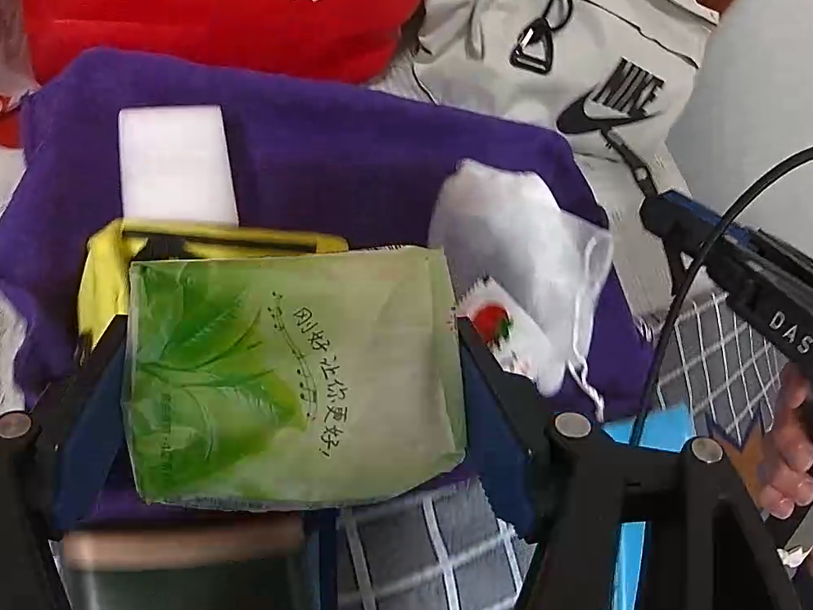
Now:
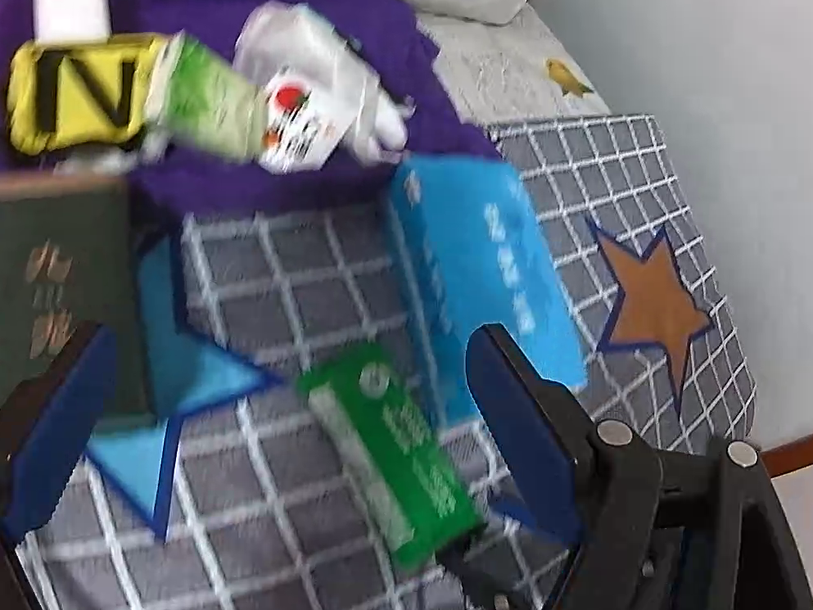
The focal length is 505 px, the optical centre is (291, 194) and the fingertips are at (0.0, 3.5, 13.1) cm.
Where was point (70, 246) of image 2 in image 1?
out of view
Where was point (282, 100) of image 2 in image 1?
[480, 326]
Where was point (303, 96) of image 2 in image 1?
[505, 322]
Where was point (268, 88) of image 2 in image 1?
[463, 306]
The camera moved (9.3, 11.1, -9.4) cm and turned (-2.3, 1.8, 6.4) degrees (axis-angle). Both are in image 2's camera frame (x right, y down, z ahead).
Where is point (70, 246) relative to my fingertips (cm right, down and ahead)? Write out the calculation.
In image 1: out of view, so can't triangulate
Depth by eye ≈ 20.7 cm
Right of the camera ≈ -9.8 cm
Down from the camera ≈ 2.3 cm
From the fingertips = (right, down, depth) - fingertips = (-9.8, 2.3, 20.7) - (0.0, 3.5, 13.1) = (-9.8, -1.2, 7.6) cm
Between the fingers? no
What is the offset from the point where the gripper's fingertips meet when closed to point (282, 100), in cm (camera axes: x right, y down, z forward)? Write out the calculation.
In image 1: (480, 326)
Lens distortion: large, but it mostly cancels out here
Corrected for the turn = (480, 326) rotated by (2.3, -1.8, -6.4) degrees = (473, 283)
Parallax in x = 473 - 282 = 191 px
Pixels from centre = 473 - 291 = 182 px
Depth = (focal length × move right - pixels from centre × move ahead) / parallax = (505 × 9.3 - 182 × (-9.4)) / 191 = (4696.5 - (-1710.8)) / 191 = 6407.3 / 191 = 33.5 cm
Right of the camera = (x - centre x) × depth / focal length = (282 - 291) × 33.5 / 505 = -0.6 cm
Down from the camera = (y - centre y) × depth / focal length = (100 - 194) × 33.5 / 505 = -6.2 cm
From the fingertips = (right, down, depth) - fingertips = (-0.6, -6.2, 33.5) - (0.0, 3.5, 13.1) = (-0.6, -9.7, 20.4) cm
Between the fingers? no
